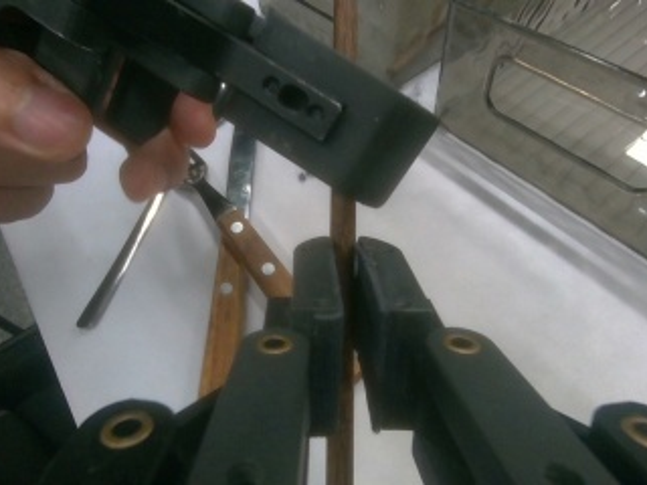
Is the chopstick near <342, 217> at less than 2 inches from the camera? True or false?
False.
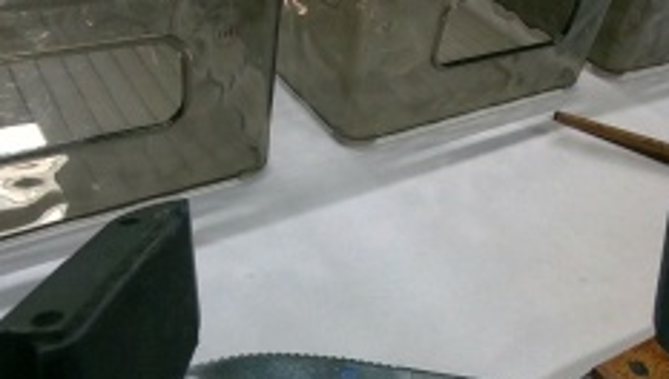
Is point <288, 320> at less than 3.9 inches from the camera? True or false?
False.
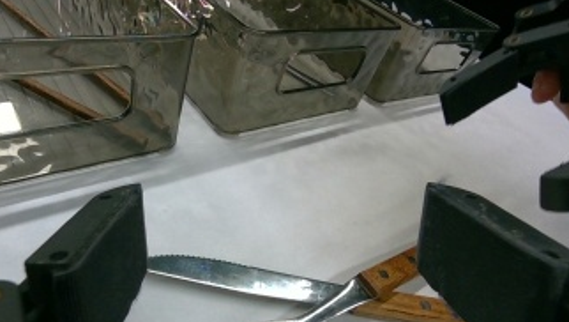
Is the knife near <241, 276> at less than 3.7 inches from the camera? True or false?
False.
